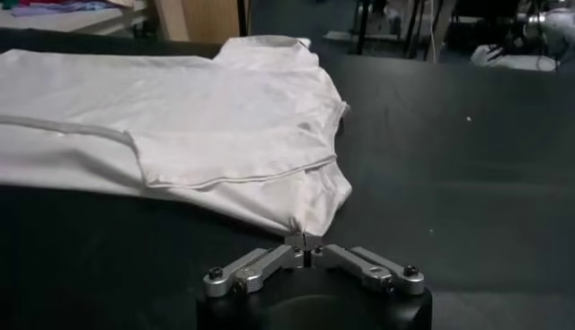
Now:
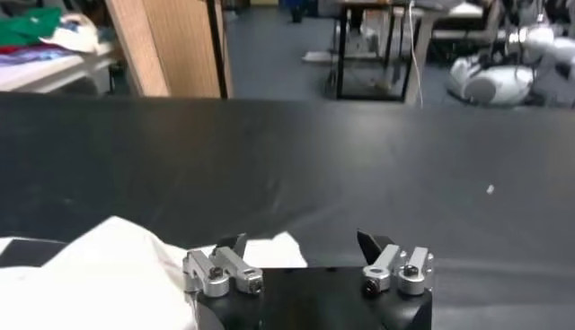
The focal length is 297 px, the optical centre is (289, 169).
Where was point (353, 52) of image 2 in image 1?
[374, 33]
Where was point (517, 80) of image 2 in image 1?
[539, 68]
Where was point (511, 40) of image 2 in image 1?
[531, 22]
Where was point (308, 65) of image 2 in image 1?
[328, 43]
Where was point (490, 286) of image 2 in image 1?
[452, 171]
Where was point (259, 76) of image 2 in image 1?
hidden
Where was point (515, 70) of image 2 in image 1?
[537, 59]
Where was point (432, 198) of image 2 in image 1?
[420, 121]
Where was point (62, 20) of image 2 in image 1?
out of view
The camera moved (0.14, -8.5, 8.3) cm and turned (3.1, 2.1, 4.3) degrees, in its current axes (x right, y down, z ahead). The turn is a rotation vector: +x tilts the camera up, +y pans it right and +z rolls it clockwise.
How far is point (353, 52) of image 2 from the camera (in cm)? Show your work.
Same point in image 1: (374, 33)
Lens distortion: small
Corrected for the turn = (374, 33) rotated by (-3.1, -2.1, -4.3) degrees = (351, 48)
Shift in y = 48 - 52 = -4 px, too small to triangulate
Depth ≈ 327.8 cm
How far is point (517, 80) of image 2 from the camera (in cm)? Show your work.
Same point in image 1: (539, 68)
Lens distortion: small
Corrected for the turn = (539, 68) rotated by (-3.1, -2.1, -4.3) degrees = (510, 71)
Shift in y = 71 - 80 = -9 px, too small to triangulate
Depth ≈ 210.6 cm
